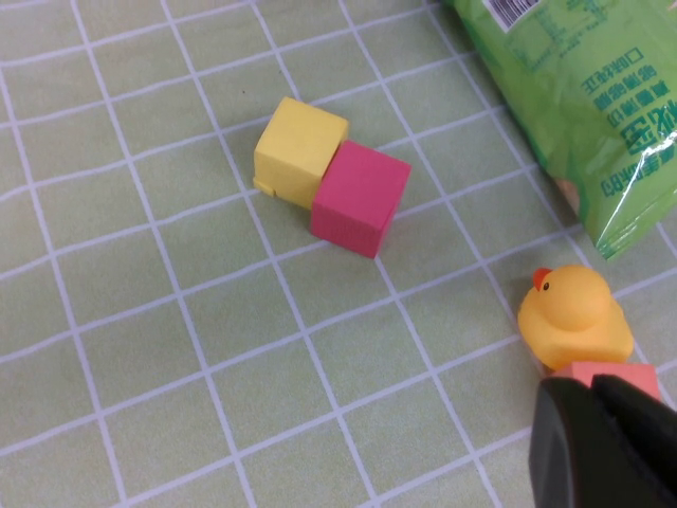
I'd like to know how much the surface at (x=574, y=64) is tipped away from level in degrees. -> 48
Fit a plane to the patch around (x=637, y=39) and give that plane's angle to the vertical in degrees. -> 67
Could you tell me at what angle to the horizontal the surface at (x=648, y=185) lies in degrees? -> 42
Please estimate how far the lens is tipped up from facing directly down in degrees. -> 25
